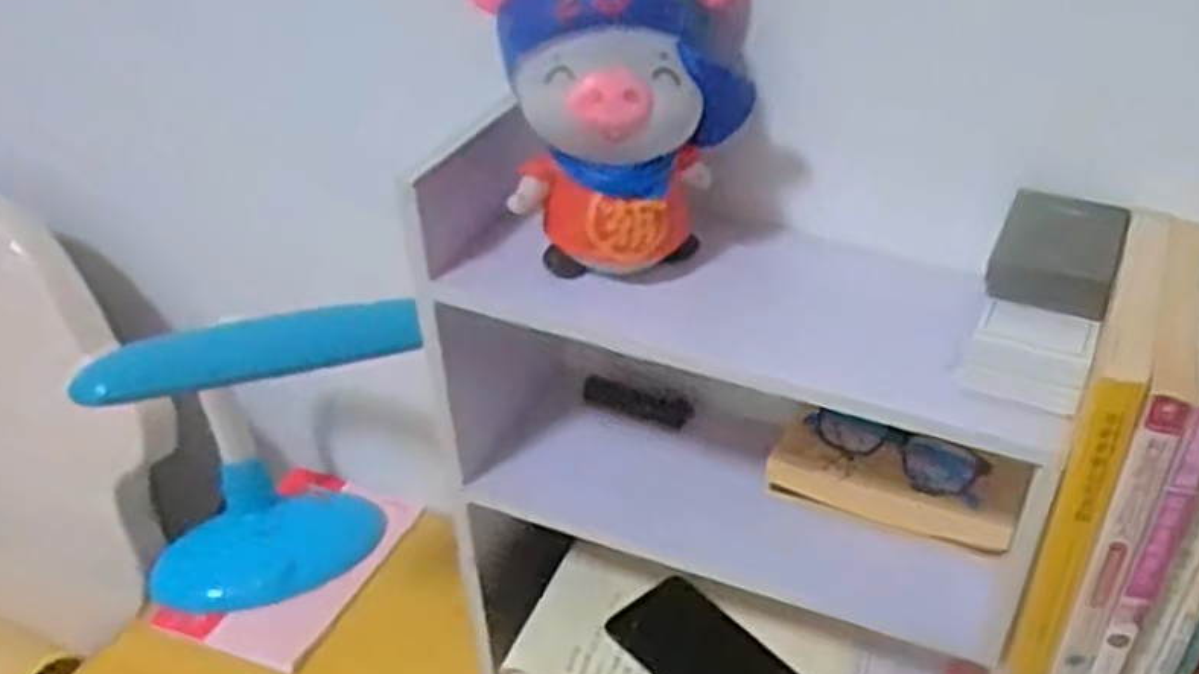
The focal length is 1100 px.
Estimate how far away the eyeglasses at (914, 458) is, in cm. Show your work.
Edges: (805, 418), (988, 476)
Real span ≈ 12.9 cm
Span in pixels = √((988 - 805)² + (476 - 418)²) = 192 px
Distance = focal length · real span / span in pixels = 1100 · 12.9 / 192 = 73.9 cm
